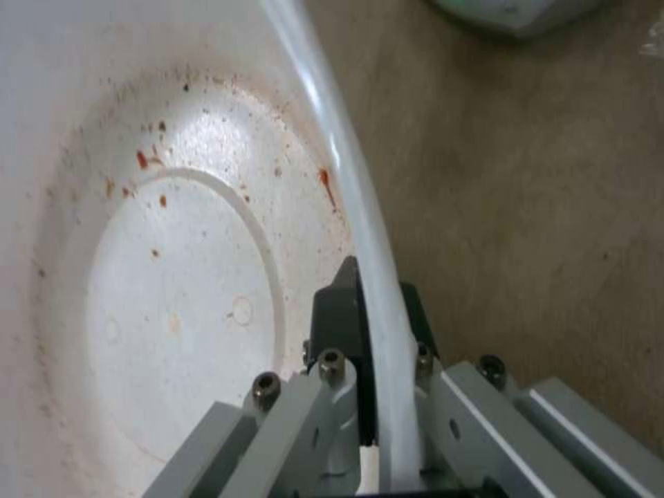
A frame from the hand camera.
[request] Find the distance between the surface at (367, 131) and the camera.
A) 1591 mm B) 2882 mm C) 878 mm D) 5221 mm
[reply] C
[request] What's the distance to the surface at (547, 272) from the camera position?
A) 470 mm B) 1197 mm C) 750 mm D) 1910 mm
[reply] C
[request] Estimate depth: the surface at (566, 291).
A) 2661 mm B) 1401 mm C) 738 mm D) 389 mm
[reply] C
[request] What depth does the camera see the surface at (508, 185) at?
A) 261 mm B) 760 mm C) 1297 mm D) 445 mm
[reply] B
